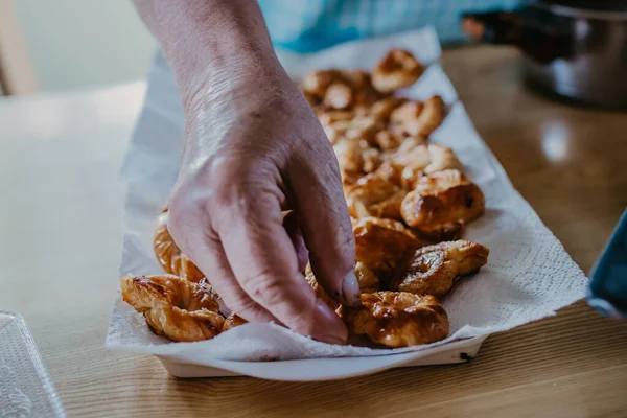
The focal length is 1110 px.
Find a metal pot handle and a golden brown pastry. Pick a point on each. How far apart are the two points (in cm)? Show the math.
Metal pot handle: pixel (523, 31), depth ≈ 100.2 cm
Golden brown pastry: pixel (397, 319), depth ≈ 66.7 cm
Gap across the image ≈ 26.5 cm
Depth gap = 100.2 − 66.7 = 33.5 cm
Distance = √(gap across the image² + depth gap²) = √(26.5² + 33.5²) = 42.7 cm
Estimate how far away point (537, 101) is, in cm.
105.3
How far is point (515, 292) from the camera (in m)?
0.72
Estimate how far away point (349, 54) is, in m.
1.14
